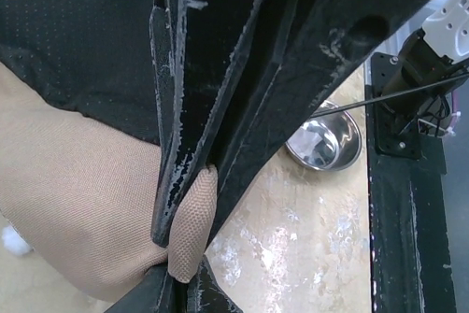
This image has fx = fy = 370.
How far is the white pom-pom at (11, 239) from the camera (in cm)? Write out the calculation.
Actual span ≈ 3.8 cm
Edges: (2, 230), (24, 254)
Apparent span = √((24 - 2)² + (254 - 230)²) = 33 px
Distance = focal length × actual span / apparent span = 370 × 3.8 / 33 = 42.6 cm
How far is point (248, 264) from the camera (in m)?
0.451
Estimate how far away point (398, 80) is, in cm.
53.2
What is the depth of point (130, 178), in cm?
13.5
